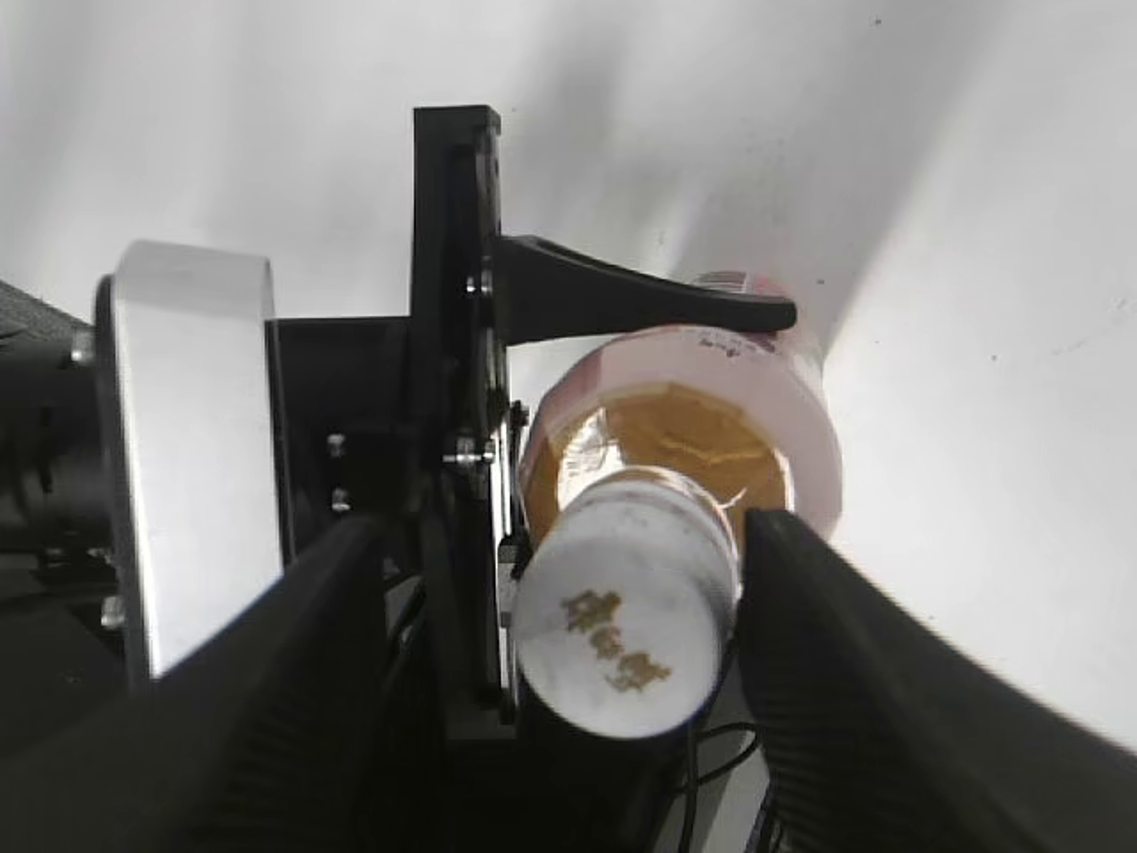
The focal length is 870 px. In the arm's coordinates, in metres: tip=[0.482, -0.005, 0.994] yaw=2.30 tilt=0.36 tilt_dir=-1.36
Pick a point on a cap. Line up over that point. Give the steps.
Cap: pixel (626, 629)
Spot straight below the gripper: (564, 577)
Offset right in the picture ≈ 0.010 m
Offset up in the picture ≈ -0.004 m
Picture right, in the arm's axes = (cos(yaw), sin(yaw)) = (cos(2.30), sin(2.30)) = (-0.666, 0.746)
Picture up, in the arm's axes = (-sin(yaw), cos(yaw)) = (-0.746, -0.666)
Move = offset right * picture right + offset up * picture up = 0.010 * (-0.666, 0.746) + (-0.004) * (-0.746, -0.666) = (-0.004, 0.010) m
Target = tip + move = (0.482, -0.005) + (-0.004, 0.010) = (0.478, 0.005) m
Length of the move = sqrt((-0.004)^2 + 0.010^2) = 0.011 m
Lined up before the move (within 0.02 m)? 0.011 < 0.02, so yes
